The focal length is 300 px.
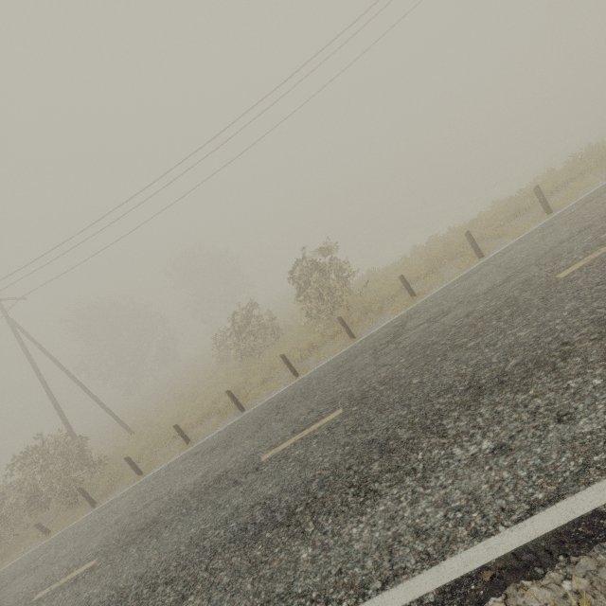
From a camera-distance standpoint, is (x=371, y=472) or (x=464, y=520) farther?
(x=371, y=472)

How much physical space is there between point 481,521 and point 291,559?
8.61ft

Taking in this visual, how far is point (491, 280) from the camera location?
25.6ft

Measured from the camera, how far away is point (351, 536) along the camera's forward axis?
399 cm

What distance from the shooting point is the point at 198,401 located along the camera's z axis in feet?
55.4

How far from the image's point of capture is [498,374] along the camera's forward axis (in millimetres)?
4820

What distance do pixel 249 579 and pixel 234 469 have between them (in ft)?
10.3

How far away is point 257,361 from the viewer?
17.4m

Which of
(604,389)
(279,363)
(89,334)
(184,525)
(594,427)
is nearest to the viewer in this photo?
(594,427)

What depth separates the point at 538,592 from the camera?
265 centimetres

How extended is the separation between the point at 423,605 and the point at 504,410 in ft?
8.23

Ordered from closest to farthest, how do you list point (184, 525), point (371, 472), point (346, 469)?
point (371, 472)
point (346, 469)
point (184, 525)

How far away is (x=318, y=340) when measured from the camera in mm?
12562

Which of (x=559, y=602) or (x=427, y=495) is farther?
(x=427, y=495)

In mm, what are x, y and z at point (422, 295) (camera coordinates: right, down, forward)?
(4114, -244, 10406)

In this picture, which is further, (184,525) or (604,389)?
(184,525)

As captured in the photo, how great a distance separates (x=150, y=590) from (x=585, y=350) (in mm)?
8160

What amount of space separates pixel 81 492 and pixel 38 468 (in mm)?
3498

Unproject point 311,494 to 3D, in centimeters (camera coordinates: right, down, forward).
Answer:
(13, 320, 506)

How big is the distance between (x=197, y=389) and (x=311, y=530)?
17.8 m
